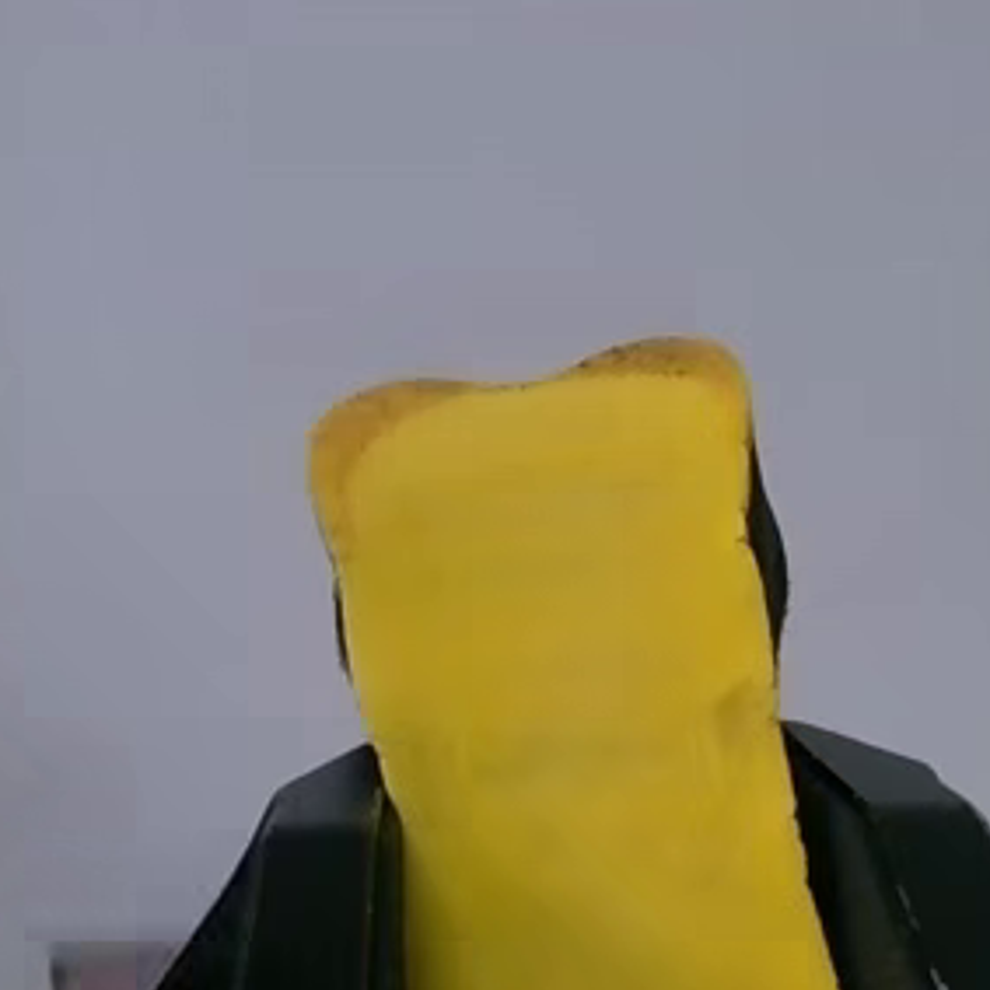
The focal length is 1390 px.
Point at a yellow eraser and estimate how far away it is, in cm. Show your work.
Pixel: (596, 851)
Endpoints: (403, 883), (799, 832)
Size in the image = √((799 − 403)² + (883 − 832)²) = 399 px
Real size ≈ 2.3 cm
Depth = focal length × real size ÷ size in the image = 1390 × 2.3 ÷ 399 = 8.0 cm
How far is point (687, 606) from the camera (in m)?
0.08
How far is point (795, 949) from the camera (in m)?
0.07
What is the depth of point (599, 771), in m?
0.08
